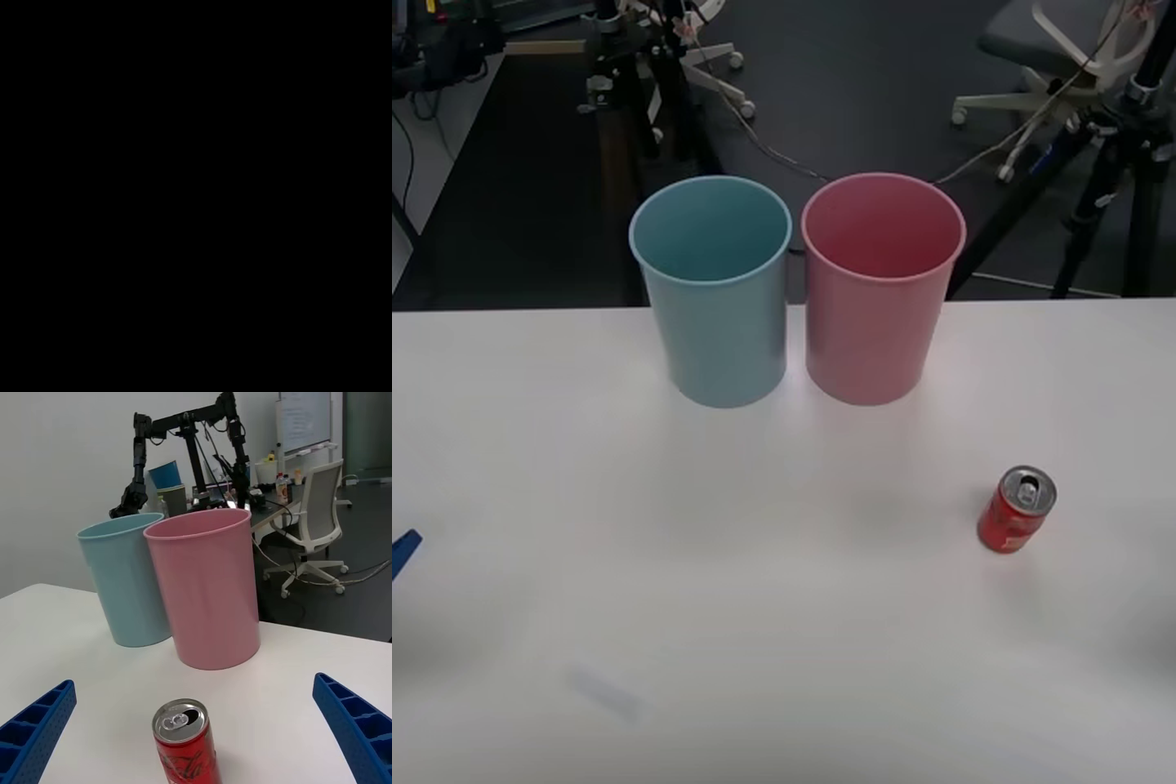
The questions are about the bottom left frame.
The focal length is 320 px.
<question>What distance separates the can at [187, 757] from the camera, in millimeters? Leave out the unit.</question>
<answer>270</answer>
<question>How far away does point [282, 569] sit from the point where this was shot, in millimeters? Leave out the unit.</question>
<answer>2783</answer>
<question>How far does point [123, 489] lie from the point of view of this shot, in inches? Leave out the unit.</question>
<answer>81.0</answer>
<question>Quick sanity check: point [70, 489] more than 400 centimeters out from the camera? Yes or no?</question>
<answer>No</answer>
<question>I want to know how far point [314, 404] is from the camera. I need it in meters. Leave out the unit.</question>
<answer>3.827</answer>
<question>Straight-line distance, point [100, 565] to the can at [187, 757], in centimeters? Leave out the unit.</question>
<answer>36.6</answer>
